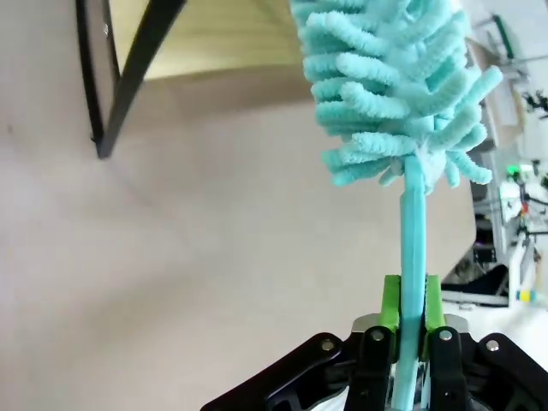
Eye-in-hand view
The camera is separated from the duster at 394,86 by 118 millimeters.
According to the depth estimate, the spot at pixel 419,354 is 112 millimeters from the camera.
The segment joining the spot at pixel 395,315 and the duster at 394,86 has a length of 96 millimeters.
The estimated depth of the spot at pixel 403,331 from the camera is 116 millimeters.
